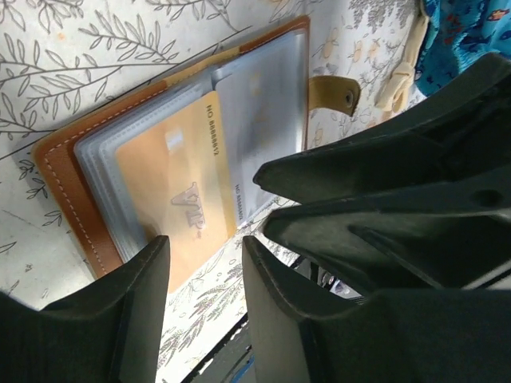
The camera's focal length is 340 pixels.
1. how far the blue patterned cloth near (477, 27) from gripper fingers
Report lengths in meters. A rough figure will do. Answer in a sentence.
The gap from the gripper tips to the blue patterned cloth is around 0.38 m.
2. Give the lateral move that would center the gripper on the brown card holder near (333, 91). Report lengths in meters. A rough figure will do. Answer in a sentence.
Measured sideways from the fingers, the position of the brown card holder is 0.08 m to the right.
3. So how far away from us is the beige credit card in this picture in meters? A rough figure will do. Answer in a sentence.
In this image, the depth of the beige credit card is roughly 0.14 m.
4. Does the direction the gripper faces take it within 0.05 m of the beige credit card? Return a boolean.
true
